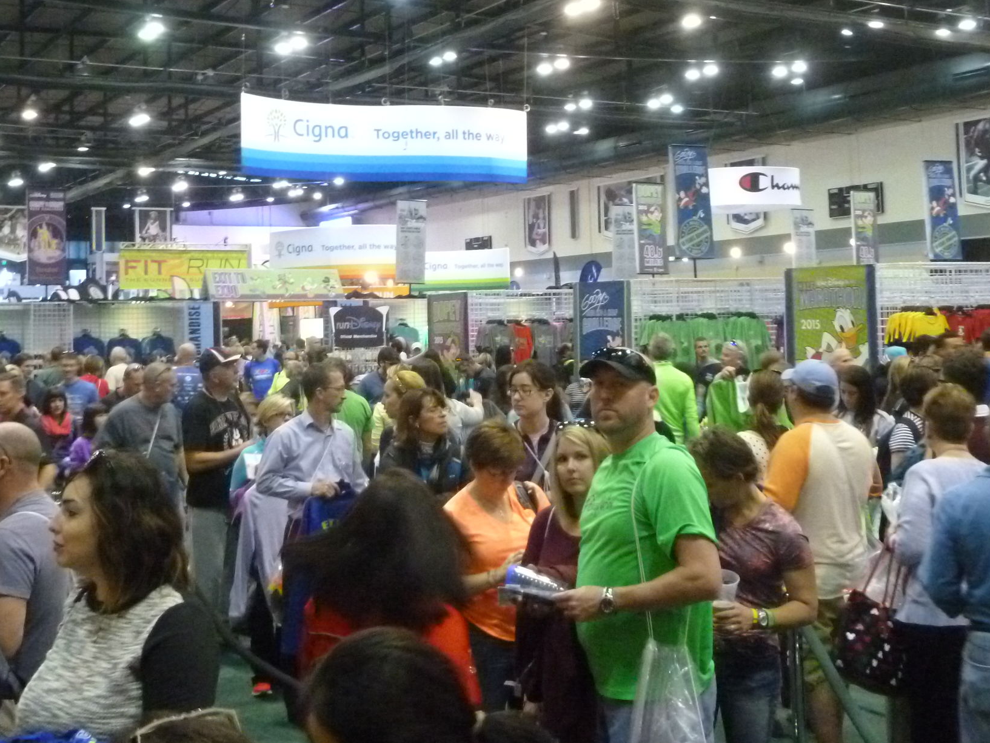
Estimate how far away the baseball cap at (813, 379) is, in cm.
513.0
